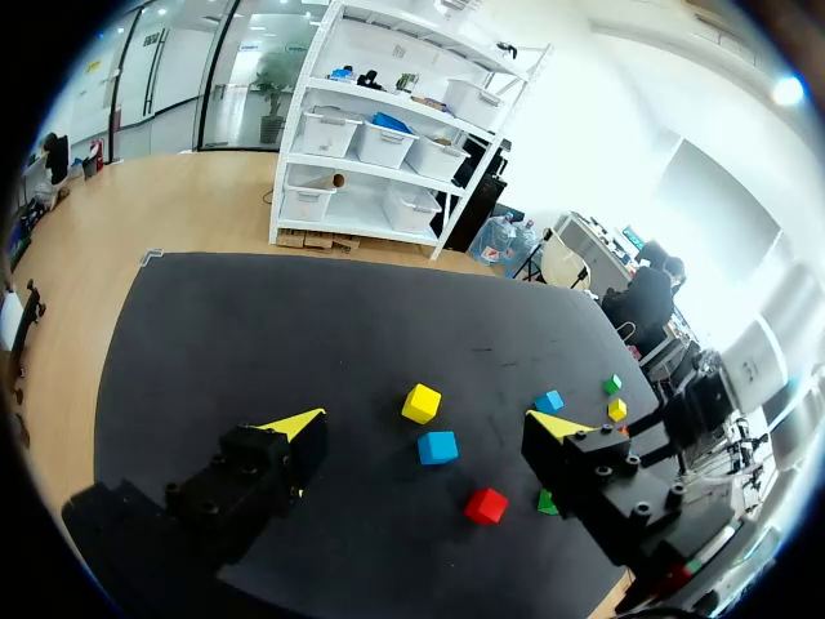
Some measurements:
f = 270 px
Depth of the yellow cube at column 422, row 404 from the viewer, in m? 0.277
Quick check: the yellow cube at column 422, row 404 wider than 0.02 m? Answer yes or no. Yes.
